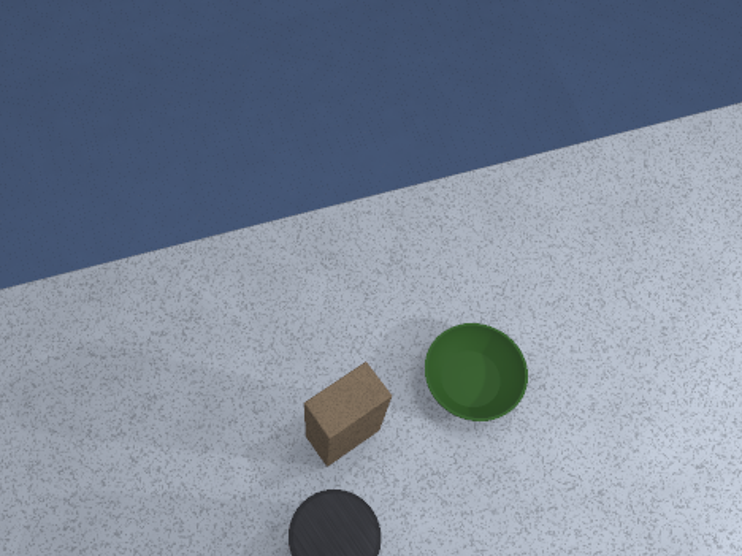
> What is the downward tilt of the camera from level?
64°
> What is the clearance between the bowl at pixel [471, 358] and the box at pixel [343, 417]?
2.2 inches
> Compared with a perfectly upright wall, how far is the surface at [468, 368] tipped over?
90°
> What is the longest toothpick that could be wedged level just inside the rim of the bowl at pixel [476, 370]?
3.7 inches
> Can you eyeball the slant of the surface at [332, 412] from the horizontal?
0°
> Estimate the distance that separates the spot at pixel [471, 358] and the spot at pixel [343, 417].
8.1 inches
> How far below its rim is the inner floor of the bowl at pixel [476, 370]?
1.0 inches
